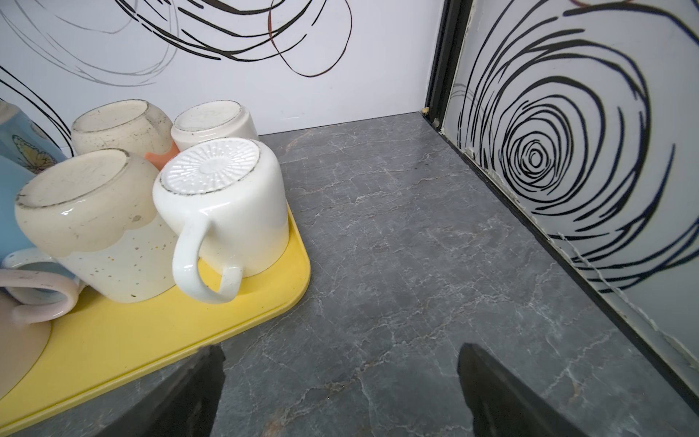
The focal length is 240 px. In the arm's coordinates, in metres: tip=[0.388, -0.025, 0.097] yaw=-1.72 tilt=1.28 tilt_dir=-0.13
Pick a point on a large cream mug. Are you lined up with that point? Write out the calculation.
Large cream mug: pixel (219, 199)
Going straight down, the gripper lands at: (347, 409)
Error right in the picture ≈ -0.078 m
Error up in the picture ≈ 0.091 m
Picture right, in the arm's axes = (cos(yaw), sin(yaw)) = (cos(-1.72), sin(-1.72)) = (-0.149, -0.989)
Picture up, in the arm's axes = (-sin(yaw), cos(yaw)) = (0.989, -0.149)
Move = error right × picture right + error up × picture up = -0.078 × (-0.149, -0.989) + 0.091 × (0.989, -0.149) = (0.102, 0.064) m
Goal = tip + move = (0.388, -0.025) + (0.102, 0.064) = (0.490, 0.039) m
Length of the move = √(0.102² + 0.064²) = 0.120 m
Lined up (within 0.02 m)? 0.120 ≥ 0.02, so no
